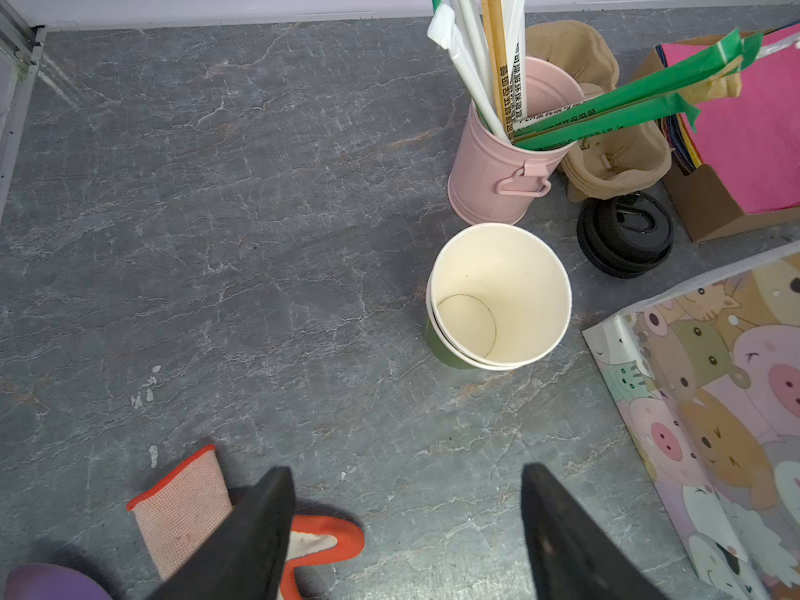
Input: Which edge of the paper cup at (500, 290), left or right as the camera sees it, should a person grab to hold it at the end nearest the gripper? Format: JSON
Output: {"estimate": "left"}
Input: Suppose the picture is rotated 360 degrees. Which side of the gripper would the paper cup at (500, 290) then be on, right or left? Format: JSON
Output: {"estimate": "right"}
